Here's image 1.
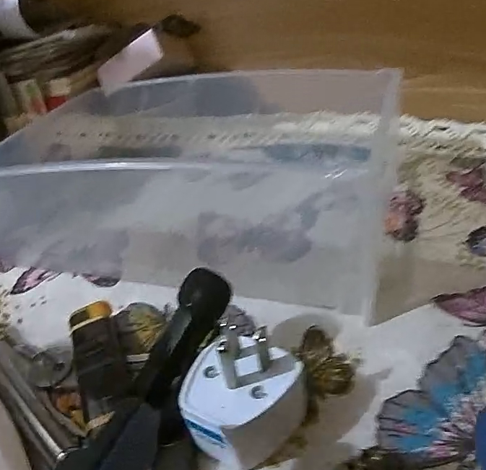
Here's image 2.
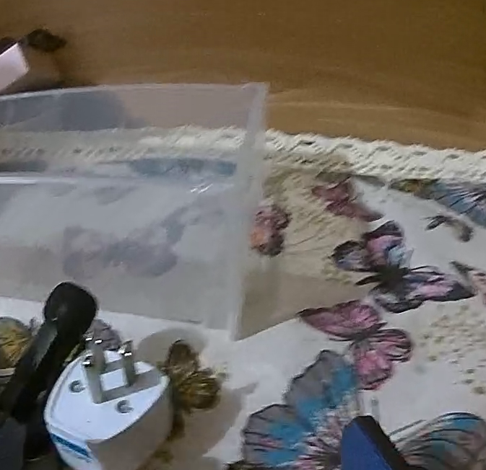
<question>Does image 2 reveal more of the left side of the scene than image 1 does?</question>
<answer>no</answer>
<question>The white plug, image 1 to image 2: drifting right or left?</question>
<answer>left</answer>
